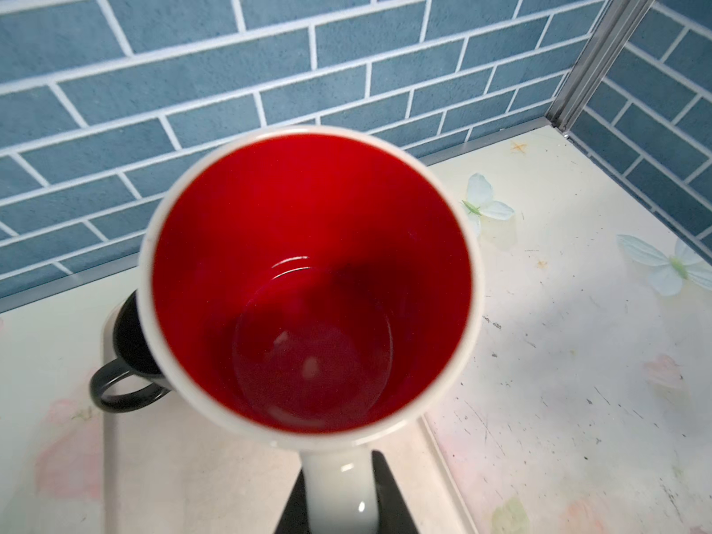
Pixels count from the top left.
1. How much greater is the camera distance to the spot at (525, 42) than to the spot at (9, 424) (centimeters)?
About 15.3 cm.
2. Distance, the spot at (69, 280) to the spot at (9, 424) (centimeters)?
They're about 16.0 cm apart.
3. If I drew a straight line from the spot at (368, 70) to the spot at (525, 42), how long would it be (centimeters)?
I get 22.1 cm.
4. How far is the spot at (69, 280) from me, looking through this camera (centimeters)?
Its depth is about 35.6 cm.
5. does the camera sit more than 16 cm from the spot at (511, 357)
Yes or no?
Yes.
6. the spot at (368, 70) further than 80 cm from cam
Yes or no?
No.
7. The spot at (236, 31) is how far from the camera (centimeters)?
About 26.4 cm from the camera.
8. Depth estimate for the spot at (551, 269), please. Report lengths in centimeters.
I'd say 36.5 cm.
